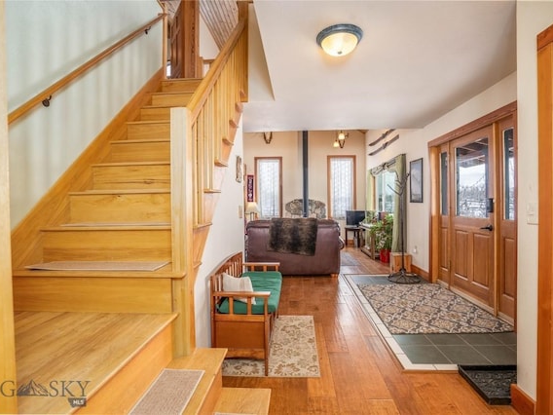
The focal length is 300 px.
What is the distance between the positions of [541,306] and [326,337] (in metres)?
1.64

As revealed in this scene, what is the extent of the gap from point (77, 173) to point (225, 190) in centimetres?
122

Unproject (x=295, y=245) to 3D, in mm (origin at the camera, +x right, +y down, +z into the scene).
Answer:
(316, 609, 4857)

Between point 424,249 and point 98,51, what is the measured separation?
15.5 feet

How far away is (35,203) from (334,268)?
3984 mm

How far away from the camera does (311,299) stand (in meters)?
3.80

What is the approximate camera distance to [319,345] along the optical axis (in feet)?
8.43

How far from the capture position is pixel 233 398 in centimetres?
152

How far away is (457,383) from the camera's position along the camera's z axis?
201 cm

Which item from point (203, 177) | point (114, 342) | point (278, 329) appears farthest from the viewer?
point (278, 329)

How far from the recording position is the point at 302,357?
7.79 feet

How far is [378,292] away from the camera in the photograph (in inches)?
155

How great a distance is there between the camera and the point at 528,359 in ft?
5.45

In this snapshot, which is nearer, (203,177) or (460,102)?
(203,177)

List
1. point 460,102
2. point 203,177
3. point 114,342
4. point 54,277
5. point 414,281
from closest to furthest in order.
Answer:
1. point 114,342
2. point 54,277
3. point 203,177
4. point 460,102
5. point 414,281

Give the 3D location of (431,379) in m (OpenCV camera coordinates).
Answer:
(1.09, 1.20, 2.06)

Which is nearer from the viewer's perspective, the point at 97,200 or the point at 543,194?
the point at 543,194

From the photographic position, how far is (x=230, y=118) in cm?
261

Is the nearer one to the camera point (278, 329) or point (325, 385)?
point (325, 385)

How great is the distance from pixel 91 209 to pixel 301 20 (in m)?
1.81

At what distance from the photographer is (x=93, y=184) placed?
2.17 metres

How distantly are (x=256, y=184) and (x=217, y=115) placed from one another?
279 inches

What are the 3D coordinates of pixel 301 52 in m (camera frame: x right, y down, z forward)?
(0.20, -1.22, 2.33)
